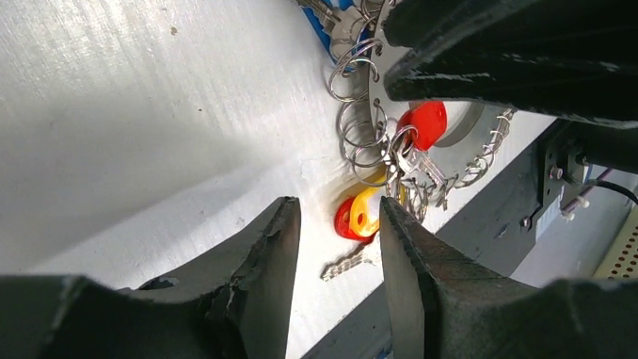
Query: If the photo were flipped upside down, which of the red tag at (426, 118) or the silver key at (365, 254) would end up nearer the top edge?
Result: the silver key
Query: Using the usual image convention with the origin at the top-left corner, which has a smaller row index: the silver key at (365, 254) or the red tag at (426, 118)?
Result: the red tag
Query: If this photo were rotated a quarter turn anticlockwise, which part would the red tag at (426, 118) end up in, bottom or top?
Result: top
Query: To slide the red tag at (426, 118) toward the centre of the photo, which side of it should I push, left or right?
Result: right
